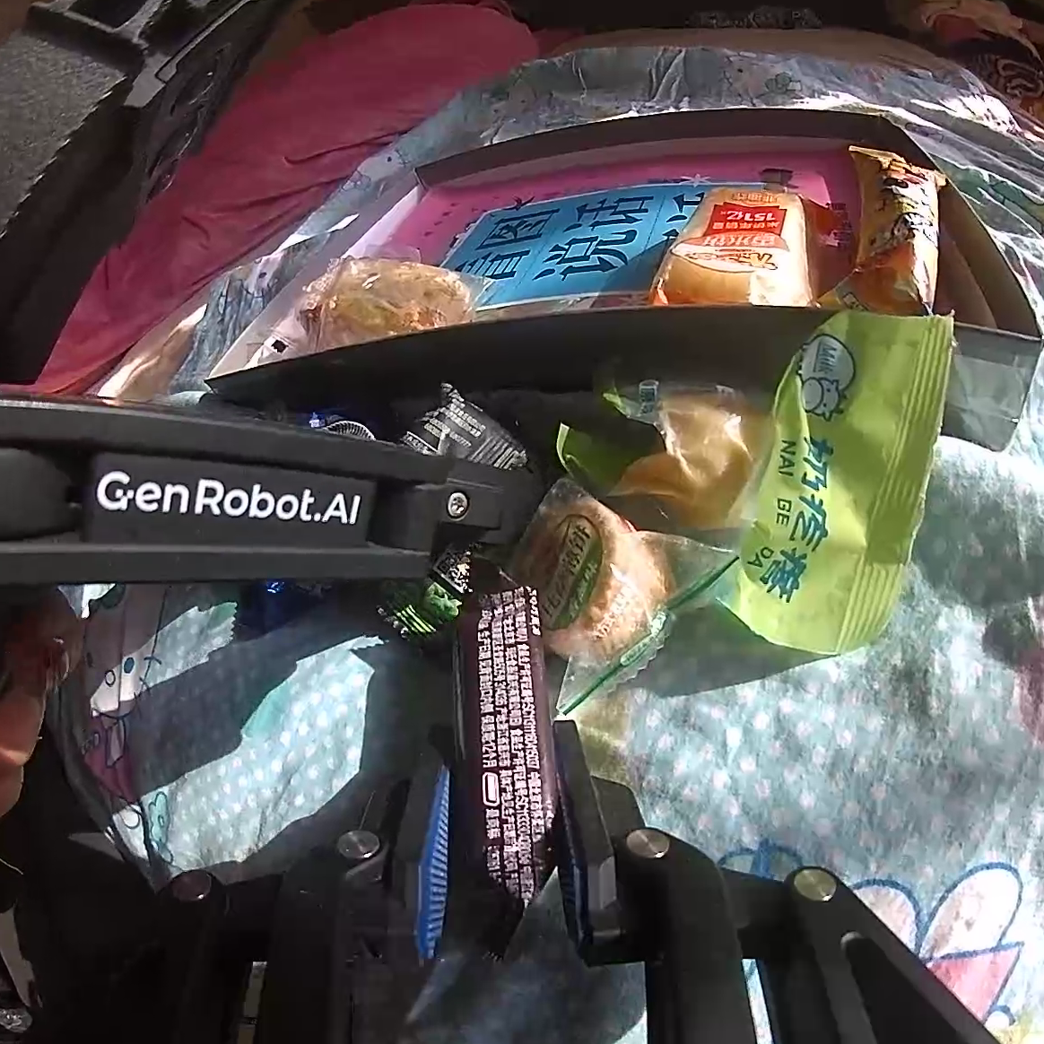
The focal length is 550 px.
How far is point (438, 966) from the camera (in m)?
0.104
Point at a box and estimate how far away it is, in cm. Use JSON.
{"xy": [727, 343], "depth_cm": 11.2}
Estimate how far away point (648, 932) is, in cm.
6.5
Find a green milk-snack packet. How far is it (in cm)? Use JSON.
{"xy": [827, 541], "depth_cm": 9.8}
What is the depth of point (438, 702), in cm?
13.4
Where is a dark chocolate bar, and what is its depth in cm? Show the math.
Pixel: (503, 711)
Opposite edges: (455, 773), (554, 769)
Apparent size = √((554 − 455)² + (773 − 769)²) = 99 px
True size ≈ 1.9 cm
Depth = focal length × true size / apparent size = 550 × 1.9 / 99 = 10.6 cm
